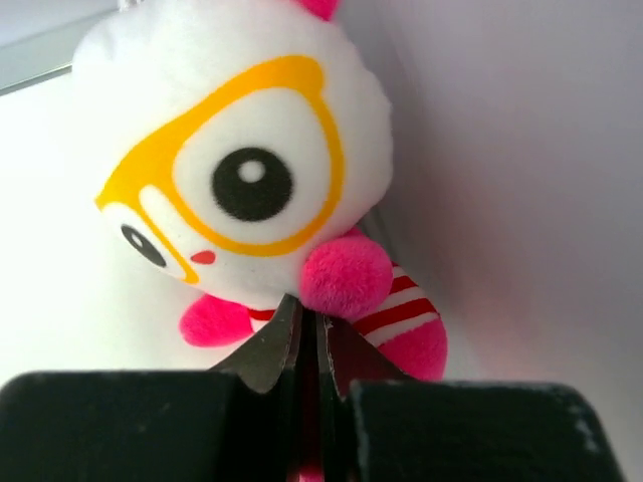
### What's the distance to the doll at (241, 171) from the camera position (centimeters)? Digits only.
10.5

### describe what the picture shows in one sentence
A wrist-camera view of a black gripper at a plush toy with a white head, yellow glasses, pink limbs and a red-and-white striped body, against pale surfaces.

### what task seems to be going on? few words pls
Gripping a plush toy

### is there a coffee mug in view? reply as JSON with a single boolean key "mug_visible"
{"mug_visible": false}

